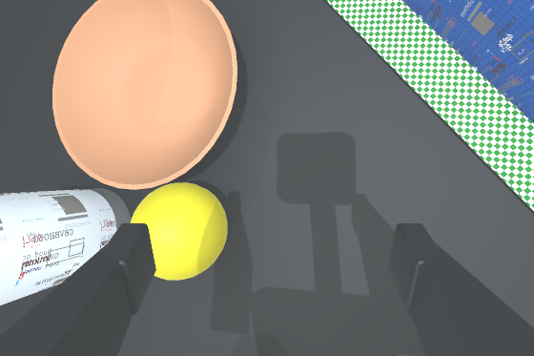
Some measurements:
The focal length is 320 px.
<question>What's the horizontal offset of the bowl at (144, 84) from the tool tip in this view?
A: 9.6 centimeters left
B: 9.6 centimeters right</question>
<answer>A</answer>
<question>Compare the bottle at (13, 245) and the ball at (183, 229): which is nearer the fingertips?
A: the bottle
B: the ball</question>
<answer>B</answer>
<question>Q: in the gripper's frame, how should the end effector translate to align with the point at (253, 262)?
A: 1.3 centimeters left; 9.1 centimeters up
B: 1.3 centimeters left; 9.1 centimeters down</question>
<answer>B</answer>
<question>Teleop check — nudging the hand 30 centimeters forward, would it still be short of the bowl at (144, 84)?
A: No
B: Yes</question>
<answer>A</answer>
